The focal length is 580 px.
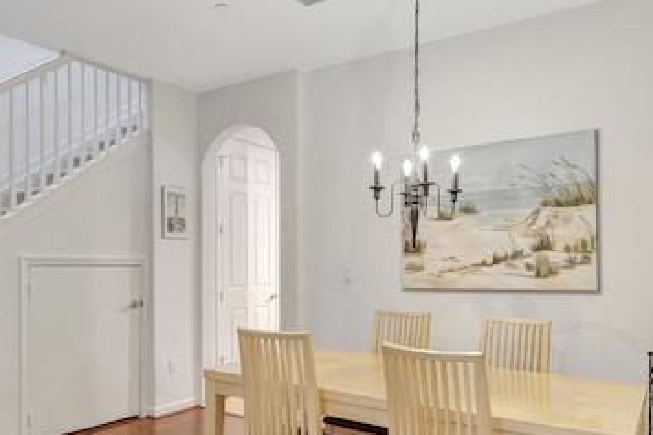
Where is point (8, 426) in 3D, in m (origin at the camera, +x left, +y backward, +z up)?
(2.10, -3.66, -1.38)

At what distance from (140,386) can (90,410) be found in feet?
1.45

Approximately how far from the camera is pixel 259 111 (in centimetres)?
465

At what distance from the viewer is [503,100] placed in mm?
3622

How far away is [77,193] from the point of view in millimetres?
4183

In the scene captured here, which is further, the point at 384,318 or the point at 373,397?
the point at 384,318

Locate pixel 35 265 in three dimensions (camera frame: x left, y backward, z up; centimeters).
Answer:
(199, -389, -33)

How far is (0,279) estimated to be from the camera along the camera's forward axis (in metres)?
3.69

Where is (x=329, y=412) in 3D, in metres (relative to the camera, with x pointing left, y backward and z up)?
(-0.01, -2.29, -0.80)

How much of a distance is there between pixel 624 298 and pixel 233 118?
3.15 m

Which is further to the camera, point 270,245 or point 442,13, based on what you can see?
point 270,245

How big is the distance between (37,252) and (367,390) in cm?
272

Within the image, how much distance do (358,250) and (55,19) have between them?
2.41 m

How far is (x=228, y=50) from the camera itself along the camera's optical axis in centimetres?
408

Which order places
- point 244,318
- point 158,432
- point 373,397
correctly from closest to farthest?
1. point 373,397
2. point 158,432
3. point 244,318

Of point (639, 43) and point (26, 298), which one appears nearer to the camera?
point (639, 43)

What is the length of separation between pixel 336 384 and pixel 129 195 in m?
2.81

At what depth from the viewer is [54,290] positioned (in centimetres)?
398

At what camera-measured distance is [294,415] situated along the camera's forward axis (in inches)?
87.8

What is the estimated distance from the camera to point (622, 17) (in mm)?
3292

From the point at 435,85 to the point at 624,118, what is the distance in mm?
1167

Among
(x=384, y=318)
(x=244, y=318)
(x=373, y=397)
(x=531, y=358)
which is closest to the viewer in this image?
(x=373, y=397)

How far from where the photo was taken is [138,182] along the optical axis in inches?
182
